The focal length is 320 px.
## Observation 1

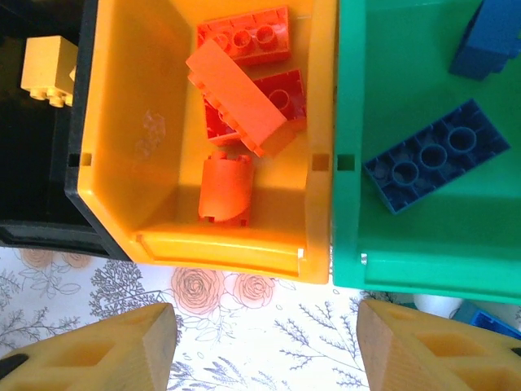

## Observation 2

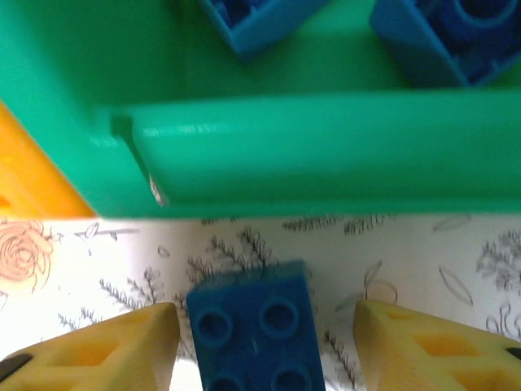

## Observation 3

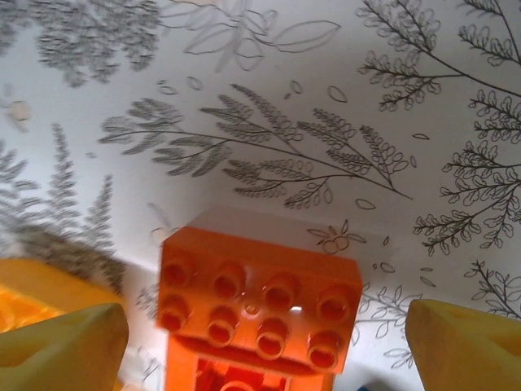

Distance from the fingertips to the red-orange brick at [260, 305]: 5 millimeters.
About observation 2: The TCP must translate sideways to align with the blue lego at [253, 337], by 4 millimeters left.
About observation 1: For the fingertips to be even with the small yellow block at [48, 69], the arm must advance 175 millimeters.
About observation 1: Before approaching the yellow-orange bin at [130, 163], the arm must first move 74 millimeters left and 14 millimeters up.
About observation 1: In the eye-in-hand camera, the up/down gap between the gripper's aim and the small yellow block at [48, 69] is 58 millimeters up.
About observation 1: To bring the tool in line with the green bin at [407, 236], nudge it right.
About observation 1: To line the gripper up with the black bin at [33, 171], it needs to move 180 millimeters left.
